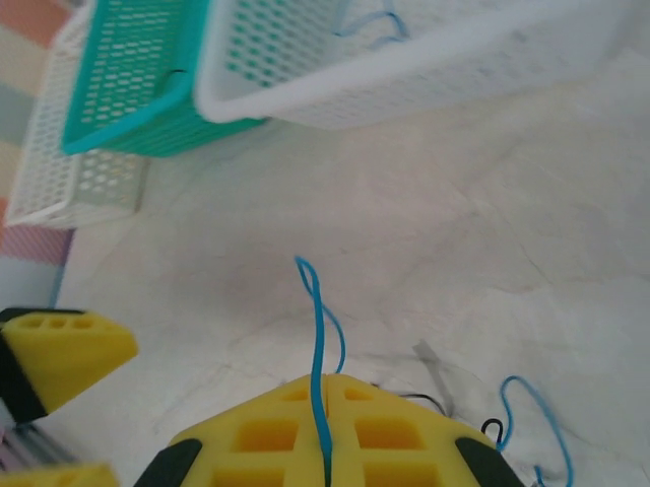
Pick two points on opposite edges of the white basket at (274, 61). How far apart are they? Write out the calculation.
True size: about 24.3 cm
Edges: (199, 64), (597, 64)
Apparent size = 597 - 199 = 398 px
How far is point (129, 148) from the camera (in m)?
0.434
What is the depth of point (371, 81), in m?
0.184
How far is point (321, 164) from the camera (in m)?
0.332
